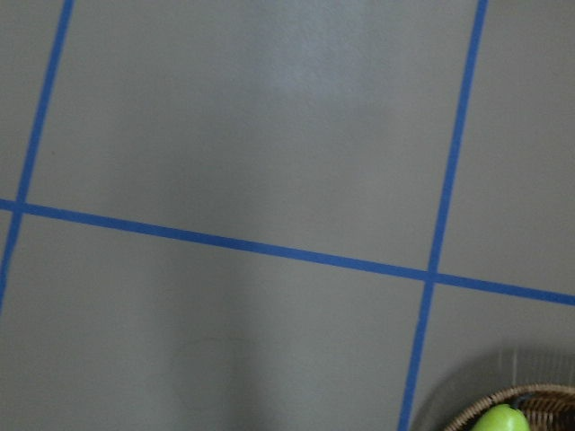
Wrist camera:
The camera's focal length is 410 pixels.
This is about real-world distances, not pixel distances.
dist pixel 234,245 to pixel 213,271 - 3 centimeters
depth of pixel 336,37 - 39 centimeters
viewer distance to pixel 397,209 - 39 centimeters
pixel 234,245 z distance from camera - 39 centimeters
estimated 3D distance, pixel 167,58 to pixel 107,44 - 6 centimeters
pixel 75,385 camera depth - 39 centimeters
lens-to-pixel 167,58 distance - 39 centimeters
